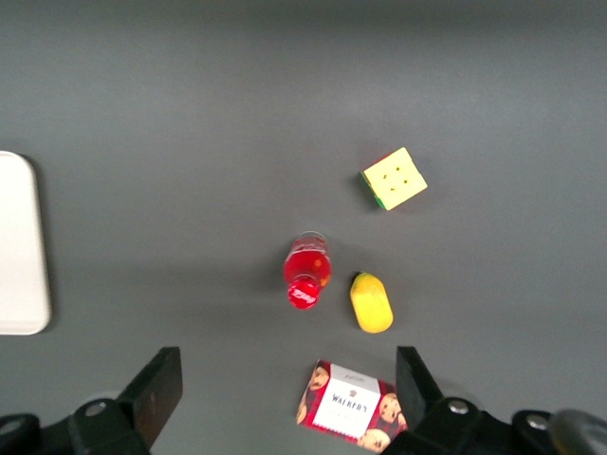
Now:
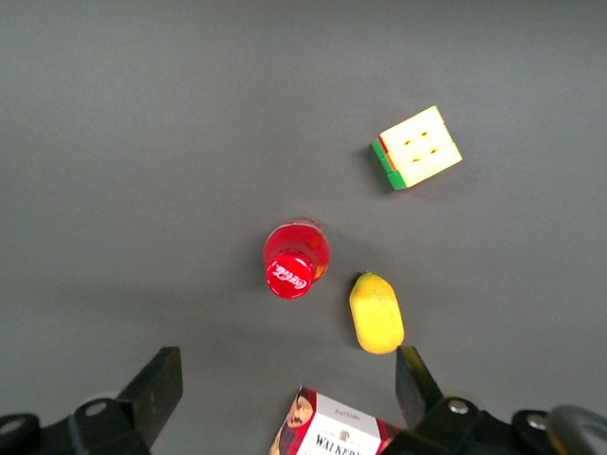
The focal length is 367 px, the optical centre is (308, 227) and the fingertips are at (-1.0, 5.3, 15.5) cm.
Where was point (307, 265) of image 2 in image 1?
[315, 286]
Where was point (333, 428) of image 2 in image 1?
[344, 389]
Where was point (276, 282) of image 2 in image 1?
[294, 299]
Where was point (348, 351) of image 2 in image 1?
[352, 331]
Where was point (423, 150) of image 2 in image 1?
[397, 181]
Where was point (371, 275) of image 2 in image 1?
[365, 274]
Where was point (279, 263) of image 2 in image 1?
[295, 287]
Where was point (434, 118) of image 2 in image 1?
[405, 157]
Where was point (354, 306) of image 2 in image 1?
[354, 299]
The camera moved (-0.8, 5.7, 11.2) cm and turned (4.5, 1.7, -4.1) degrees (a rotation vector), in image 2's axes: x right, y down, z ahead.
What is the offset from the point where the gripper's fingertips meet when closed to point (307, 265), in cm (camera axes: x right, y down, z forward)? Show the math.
In image 1: (315, 286)
Lens distortion: small
Without the rotation = (315, 286) rotated by (-4.5, -1.7, 4.1) degrees = (299, 316)
Shift in y = 316 − 265 = 51 px
Pixels from centre = 316 − 227 = 89 px
Depth = (focal length × move down − pixels from centre × move ahead) / shift = (367 × 5.7 − 89 × 11.2) / 51 = (2091.9 − 996.8) / 51 = 1095.1 / 51 = 21.5 cm
Right of the camera = (x − centre x) × depth / focal length = (307 − 308) × 21.5 / 367 = -0.1 cm
Down from the camera = (y − centre y) × depth / focal length = (265 − 227) × 21.5 / 367 = 2.2 cm
From the fingertips = (right, down, depth) − fingertips = (-0.1, 2.2, 21.5) − (-1.0, 5.3, 15.5) = (0.9, -3.1, 6.0) cm
Between the fingers? no
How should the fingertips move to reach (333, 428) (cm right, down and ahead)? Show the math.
In image 1: (344, 389)
Lens distortion: small, but the shift is too small to rely on once the turn is undone
Depth ≈ 37.3 cm
Right of the camera ≈ 2.6 cm
Down from the camera ≈ 20.7 cm
From the fingertips = (right, down, depth) − fingertips = (2.6, 20.7, 37.3) − (-1.0, 5.3, 15.5) = (3.6, 15.4, 21.8) cm
Between the fingers? no
